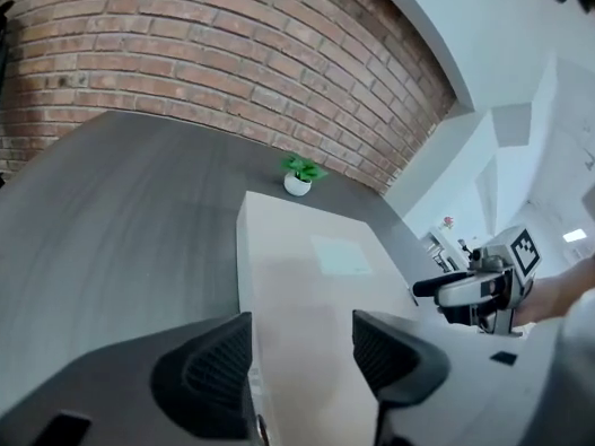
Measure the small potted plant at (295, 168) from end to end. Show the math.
Physical size ≈ 8.5 cm
Edges: (286, 158), (311, 187)
Size in pixels = √((311 − 286)² + (187 − 158)²) = 38 px
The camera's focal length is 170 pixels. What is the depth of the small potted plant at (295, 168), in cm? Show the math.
Depth = focal length × physical size / size in pixels = 170 × 8.5 / 38 = 38.0 cm
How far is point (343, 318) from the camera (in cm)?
14.6
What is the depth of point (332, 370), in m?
0.107
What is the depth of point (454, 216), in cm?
124.7
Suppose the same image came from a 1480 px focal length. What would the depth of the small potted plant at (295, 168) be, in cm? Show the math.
Depth = focal length × physical size / size in pixels = 1480 × 8.5 / 38 = 331.1 cm
